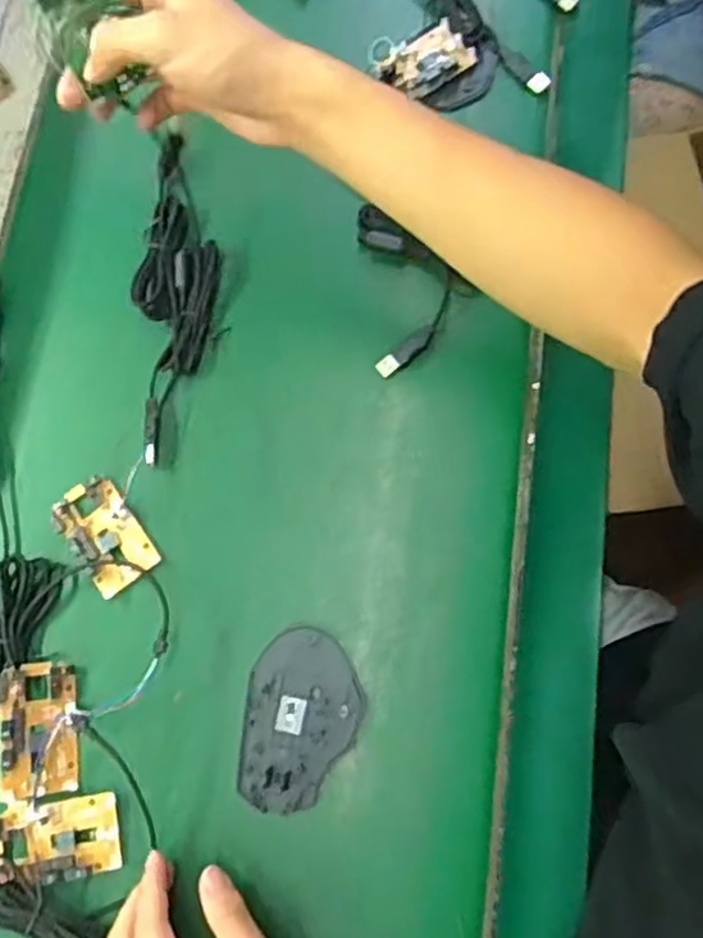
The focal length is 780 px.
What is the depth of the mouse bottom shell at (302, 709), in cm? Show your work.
Endpoints: (312, 625), (287, 815)
Real span ≈ 11.8 cm
Apparent span = √((312 - 287)² + (815 - 625)²) = 192 px
Distance from the camera = focal length × real span / apparent span = 780 × 11.8 / 192 = 47.9 cm
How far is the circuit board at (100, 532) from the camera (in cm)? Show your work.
Endpoints: (71, 487), (134, 583)
Real span ≈ 7.6 cm
Apparent span = √((134 - 71)² + (583 - 487)²) = 115 px
Distance from the camera = focal length × real span / apparent span = 780 × 7.6 / 115 = 51.5 cm
